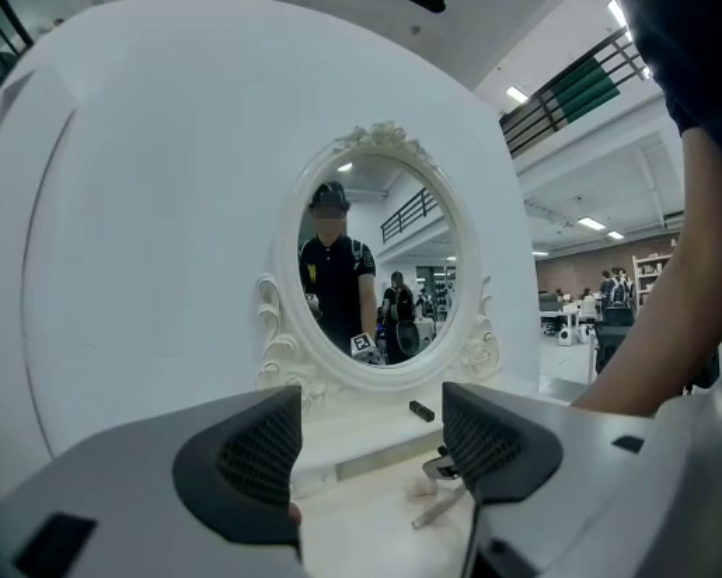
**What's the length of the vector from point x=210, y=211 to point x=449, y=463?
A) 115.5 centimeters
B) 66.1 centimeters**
B) 66.1 centimeters

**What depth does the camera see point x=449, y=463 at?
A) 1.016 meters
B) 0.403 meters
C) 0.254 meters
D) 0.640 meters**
C) 0.254 meters

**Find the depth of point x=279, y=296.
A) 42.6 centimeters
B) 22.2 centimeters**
A) 42.6 centimeters

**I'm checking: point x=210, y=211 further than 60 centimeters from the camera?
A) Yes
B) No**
B) No

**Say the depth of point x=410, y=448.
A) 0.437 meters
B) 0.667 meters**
A) 0.437 meters

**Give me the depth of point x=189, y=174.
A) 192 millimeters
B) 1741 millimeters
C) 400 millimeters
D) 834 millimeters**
C) 400 millimeters

